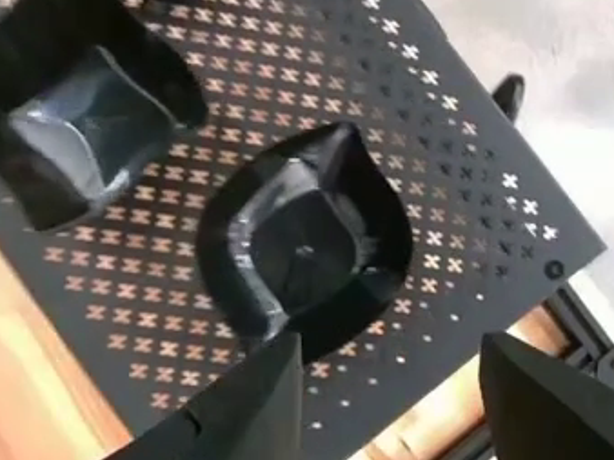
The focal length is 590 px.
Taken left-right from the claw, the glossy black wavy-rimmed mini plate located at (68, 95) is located 0.135m left.
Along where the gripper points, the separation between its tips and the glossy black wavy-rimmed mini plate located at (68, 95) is 0.176m.
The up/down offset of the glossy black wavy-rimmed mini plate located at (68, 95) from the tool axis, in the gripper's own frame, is 0.029m up.
